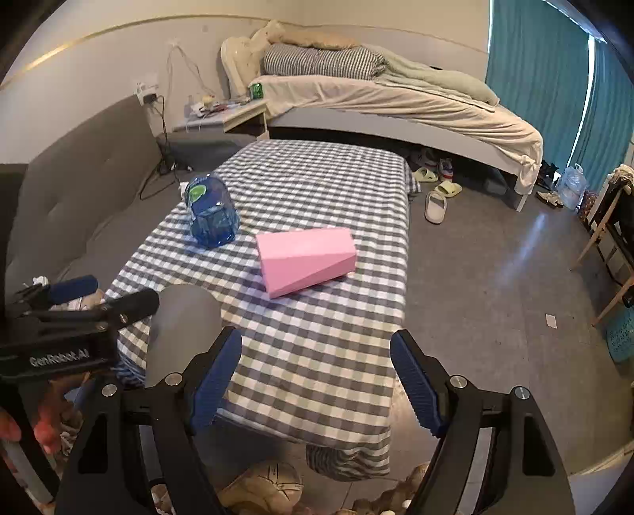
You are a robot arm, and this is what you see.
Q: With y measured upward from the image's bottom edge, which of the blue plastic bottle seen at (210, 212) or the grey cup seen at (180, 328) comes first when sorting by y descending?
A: The blue plastic bottle.
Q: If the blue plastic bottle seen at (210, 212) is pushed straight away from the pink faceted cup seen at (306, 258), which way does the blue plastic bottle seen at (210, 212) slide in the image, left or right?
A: Left.
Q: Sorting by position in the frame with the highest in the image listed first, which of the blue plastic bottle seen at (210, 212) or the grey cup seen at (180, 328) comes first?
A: The blue plastic bottle.
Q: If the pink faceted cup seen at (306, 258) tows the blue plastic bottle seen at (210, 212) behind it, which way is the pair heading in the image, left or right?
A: Right.
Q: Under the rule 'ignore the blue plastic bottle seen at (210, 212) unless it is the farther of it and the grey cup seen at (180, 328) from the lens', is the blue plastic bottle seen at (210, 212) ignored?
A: No.
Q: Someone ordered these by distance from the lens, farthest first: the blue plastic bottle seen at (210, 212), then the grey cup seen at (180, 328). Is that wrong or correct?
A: Correct.
